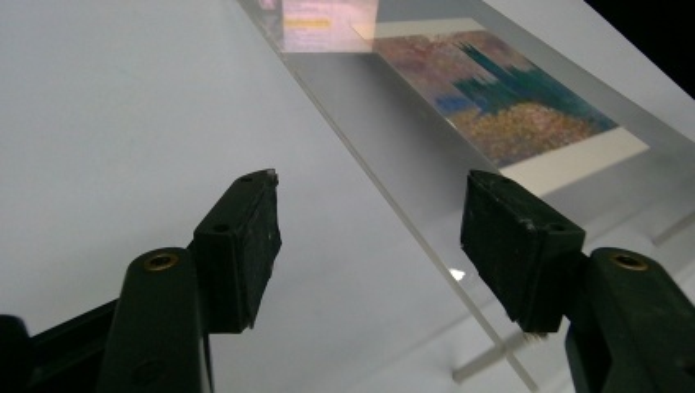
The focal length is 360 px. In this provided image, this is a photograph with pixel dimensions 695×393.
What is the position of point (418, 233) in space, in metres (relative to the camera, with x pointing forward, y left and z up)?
(0.217, -0.043, -0.022)

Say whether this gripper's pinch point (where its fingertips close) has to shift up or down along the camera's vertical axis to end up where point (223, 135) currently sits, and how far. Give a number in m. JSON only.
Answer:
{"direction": "up", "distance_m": 0.045}

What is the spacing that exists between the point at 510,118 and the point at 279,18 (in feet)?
0.631

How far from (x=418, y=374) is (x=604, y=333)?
13.0 cm

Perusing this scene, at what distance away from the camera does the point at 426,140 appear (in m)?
0.262

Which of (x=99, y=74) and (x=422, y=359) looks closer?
(x=422, y=359)

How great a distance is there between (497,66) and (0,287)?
0.314m

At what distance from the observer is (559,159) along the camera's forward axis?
206 millimetres

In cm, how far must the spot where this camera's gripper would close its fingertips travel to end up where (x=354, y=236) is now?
9.2

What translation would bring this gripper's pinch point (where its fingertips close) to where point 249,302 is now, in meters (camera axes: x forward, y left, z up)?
(-0.037, 0.031, -0.015)

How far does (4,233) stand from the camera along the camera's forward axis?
0.155 meters

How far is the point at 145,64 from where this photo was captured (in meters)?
0.222

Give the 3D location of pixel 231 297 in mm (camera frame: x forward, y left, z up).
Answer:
(73, 24, -21)

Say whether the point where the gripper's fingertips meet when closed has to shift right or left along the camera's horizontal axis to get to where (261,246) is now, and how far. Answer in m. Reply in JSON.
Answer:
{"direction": "left", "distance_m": 0.030}

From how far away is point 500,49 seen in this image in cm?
28.9

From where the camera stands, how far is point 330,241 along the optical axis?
19.9 centimetres

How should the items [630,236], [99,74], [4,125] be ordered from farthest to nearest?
[630,236]
[99,74]
[4,125]

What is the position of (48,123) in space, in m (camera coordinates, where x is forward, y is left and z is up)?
(0.185, 0.157, 0.039)

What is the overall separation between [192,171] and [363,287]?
4.44 inches

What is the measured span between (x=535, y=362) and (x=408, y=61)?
0.202 meters

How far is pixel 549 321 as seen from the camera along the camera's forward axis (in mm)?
78

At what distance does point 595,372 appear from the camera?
6.4cm

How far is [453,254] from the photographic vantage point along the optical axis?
217 millimetres

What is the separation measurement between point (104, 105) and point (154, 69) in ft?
0.132

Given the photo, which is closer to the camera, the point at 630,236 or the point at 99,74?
the point at 99,74

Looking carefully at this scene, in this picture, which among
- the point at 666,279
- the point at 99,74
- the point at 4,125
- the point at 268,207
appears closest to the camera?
the point at 666,279

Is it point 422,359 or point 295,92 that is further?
point 295,92
